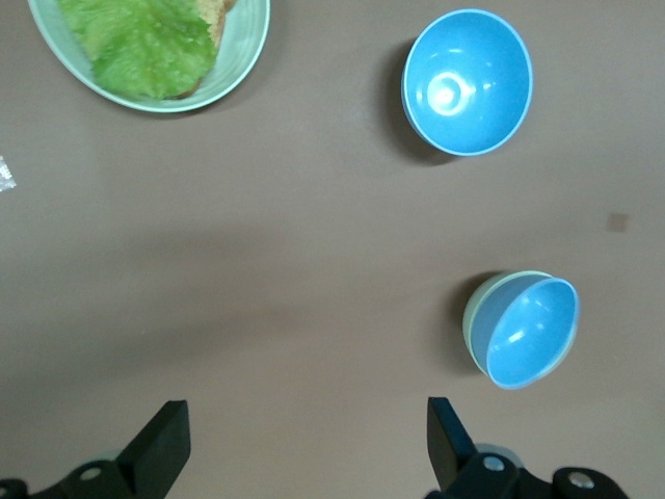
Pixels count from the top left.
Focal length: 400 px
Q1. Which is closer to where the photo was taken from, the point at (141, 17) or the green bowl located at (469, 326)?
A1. The point at (141, 17) is nearer.

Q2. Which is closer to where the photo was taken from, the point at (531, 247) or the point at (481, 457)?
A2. The point at (481, 457) is nearer.

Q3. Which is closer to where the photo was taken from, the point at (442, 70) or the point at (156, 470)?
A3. The point at (156, 470) is nearer.

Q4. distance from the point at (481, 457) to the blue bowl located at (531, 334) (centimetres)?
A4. 42.4 cm or so.

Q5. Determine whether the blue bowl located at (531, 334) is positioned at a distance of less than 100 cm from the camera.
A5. yes

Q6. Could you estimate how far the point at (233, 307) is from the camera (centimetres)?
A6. Around 44.3 cm.

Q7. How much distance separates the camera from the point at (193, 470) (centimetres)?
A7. About 47.2 cm from the camera.

